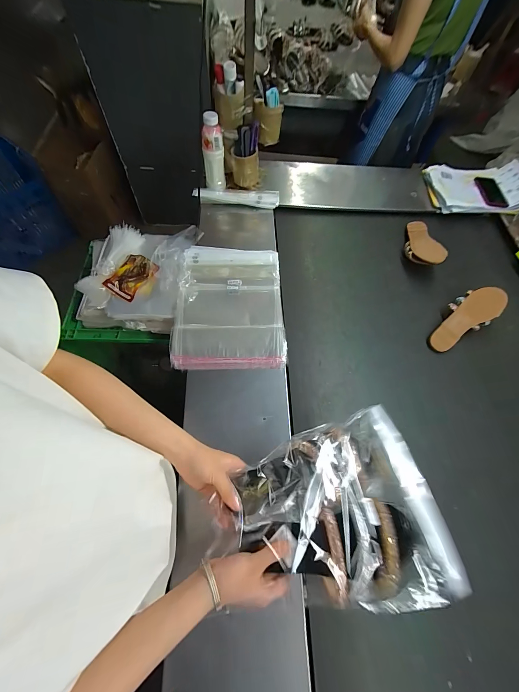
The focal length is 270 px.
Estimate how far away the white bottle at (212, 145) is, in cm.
80.7
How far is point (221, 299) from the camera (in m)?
0.708
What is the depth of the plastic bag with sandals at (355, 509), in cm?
36.9
